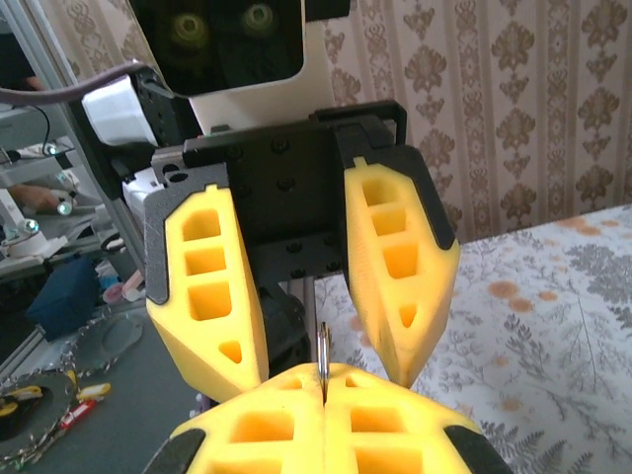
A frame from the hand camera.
1. Depth to the spot at pixel (473, 389), please. Report lengths in centimetres. Round it. Return JSON.
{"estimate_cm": 41}
2. How do the spot at pixel (149, 94) and the spot at pixel (438, 110) compare, which is closer to the camera? Return JSON.
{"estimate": "spot at pixel (149, 94)"}
3. Is the spot at pixel (525, 330) or the spot at pixel (54, 163) the nearer one? Return JSON.
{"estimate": "spot at pixel (525, 330)"}
